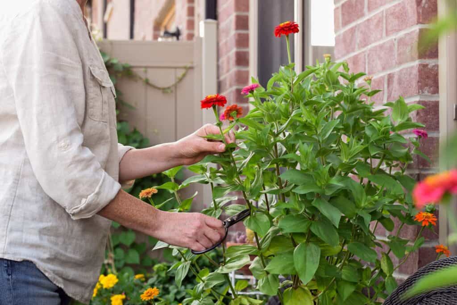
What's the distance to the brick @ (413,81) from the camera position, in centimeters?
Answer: 270.5 cm
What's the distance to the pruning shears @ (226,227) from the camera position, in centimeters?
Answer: 242.6 cm
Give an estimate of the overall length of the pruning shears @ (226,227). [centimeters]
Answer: 19.7 cm
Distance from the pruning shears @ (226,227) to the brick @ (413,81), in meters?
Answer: 0.768 m
